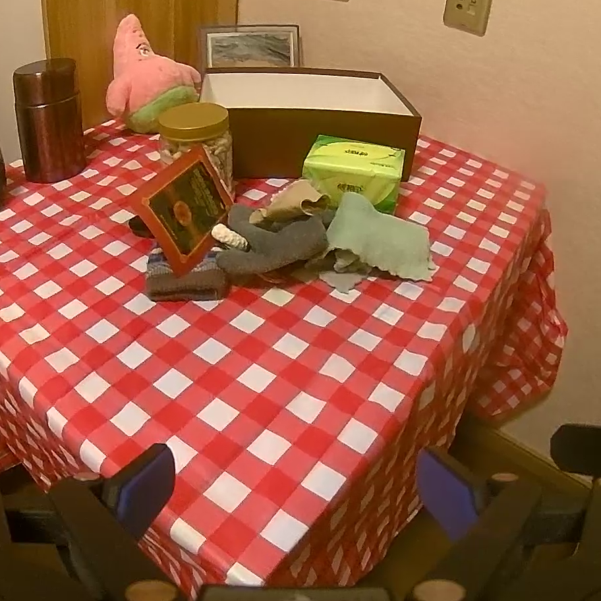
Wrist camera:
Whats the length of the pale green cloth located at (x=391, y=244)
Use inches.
Approx. 5 in
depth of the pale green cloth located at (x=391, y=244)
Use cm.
Approx. 57 cm
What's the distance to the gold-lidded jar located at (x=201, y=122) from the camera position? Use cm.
Approx. 57 cm
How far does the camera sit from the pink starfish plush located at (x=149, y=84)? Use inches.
Approx. 31 in
